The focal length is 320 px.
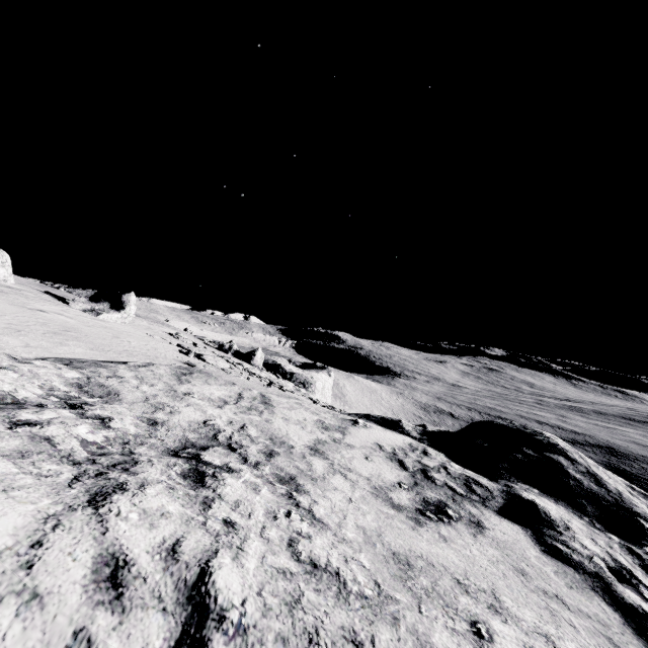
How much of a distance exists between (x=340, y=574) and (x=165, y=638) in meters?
2.08

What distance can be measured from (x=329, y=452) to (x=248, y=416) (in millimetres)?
2332

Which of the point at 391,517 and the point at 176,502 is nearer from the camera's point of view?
the point at 176,502

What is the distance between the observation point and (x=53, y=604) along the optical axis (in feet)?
8.12

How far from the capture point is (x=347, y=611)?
359 cm

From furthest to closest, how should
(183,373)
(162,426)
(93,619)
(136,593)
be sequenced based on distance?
(183,373) > (162,426) > (136,593) > (93,619)

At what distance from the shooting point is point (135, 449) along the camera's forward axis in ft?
17.7

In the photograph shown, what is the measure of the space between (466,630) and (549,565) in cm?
342

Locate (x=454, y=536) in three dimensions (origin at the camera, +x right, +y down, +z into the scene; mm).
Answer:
(2445, 3987, 6090)

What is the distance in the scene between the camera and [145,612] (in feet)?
9.03

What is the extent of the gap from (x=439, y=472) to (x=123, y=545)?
7.64 meters

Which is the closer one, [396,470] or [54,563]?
[54,563]

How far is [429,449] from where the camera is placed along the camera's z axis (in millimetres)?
10539

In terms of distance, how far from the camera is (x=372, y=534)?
5.23m

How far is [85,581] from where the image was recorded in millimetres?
2695

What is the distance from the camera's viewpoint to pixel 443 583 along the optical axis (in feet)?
15.4

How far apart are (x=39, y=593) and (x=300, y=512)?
3.20m

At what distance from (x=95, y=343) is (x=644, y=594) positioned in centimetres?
1755

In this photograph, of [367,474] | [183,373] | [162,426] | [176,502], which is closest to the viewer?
[176,502]

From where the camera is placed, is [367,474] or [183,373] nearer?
[367,474]

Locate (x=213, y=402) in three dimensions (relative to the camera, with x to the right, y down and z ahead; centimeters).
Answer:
(-308, 218, 900)

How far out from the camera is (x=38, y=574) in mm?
2570

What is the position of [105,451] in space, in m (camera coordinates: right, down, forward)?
(-3.33, 1.94, 4.94)
